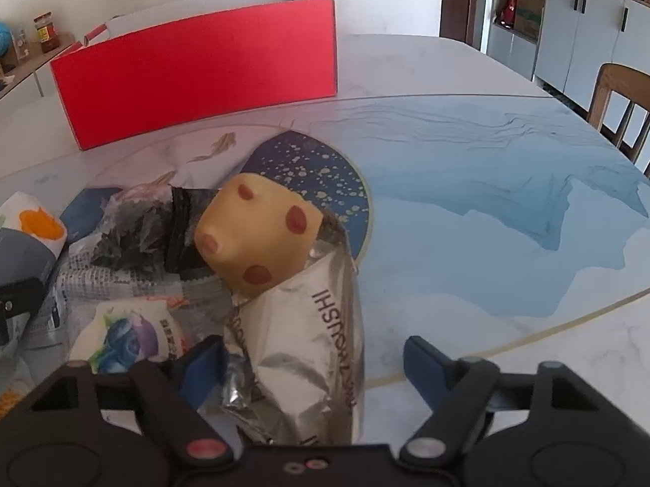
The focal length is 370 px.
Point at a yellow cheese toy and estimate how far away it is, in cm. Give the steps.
Pixel: (258, 238)
Edges: (225, 282), (287, 189)
Size in pixels = √((287 − 225)² + (282 − 189)²) = 112 px
Physical size ≈ 4.5 cm
Distance = focal length × physical size ÷ size in pixels = 370 × 4.5 ÷ 112 = 14.9 cm
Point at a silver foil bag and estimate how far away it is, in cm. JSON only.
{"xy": [310, 327], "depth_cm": 12.3}
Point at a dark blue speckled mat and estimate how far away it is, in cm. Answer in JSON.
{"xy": [315, 168], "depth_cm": 27.1}
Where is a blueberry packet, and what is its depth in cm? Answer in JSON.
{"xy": [126, 337], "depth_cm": 12.9}
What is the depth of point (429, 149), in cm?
28.7
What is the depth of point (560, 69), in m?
1.80
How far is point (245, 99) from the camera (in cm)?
34.1
